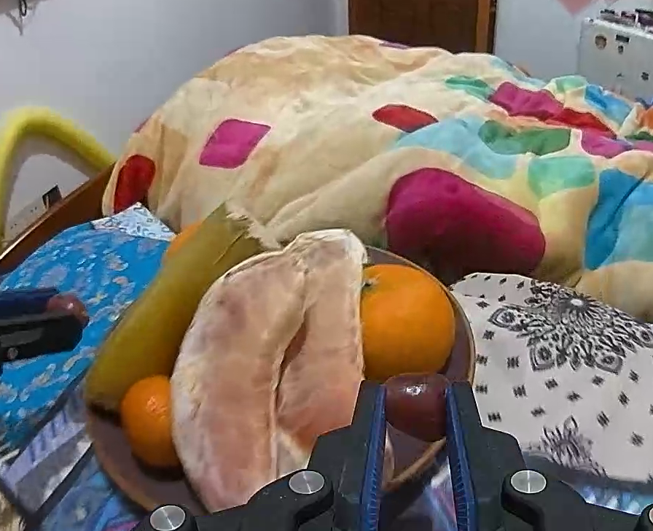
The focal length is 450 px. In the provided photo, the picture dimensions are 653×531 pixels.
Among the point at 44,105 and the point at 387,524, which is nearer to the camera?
the point at 387,524

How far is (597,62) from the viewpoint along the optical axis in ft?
4.07

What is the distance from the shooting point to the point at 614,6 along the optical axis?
4.369ft

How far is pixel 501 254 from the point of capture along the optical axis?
0.38 m

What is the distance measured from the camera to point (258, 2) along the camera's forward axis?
6.150 ft

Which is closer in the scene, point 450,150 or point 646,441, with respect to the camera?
point 646,441

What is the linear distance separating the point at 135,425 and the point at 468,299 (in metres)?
0.19

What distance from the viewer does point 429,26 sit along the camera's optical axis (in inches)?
90.18

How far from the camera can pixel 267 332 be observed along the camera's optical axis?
159 millimetres

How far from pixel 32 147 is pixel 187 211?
910mm

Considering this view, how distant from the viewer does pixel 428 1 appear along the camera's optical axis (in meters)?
2.21

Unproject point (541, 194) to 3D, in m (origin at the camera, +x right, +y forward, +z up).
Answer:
(0.218, 0.422, 0.076)

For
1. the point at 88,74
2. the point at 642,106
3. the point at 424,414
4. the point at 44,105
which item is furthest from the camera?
the point at 88,74

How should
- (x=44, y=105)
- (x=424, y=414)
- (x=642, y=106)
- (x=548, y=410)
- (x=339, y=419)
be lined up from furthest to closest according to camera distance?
(x=44, y=105) > (x=642, y=106) > (x=548, y=410) > (x=339, y=419) > (x=424, y=414)

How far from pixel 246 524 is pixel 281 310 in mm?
99

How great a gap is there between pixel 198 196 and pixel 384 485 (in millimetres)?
493

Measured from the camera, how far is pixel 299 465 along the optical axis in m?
0.14

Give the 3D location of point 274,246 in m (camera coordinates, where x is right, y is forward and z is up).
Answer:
(-0.022, 0.191, 0.008)

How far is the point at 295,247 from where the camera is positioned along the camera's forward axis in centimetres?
19.0

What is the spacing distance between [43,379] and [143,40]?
1.51m

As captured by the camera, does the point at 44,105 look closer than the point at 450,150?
No

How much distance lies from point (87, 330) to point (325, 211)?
260mm

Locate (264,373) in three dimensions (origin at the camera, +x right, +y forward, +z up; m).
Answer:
(-0.023, 0.155, -0.037)
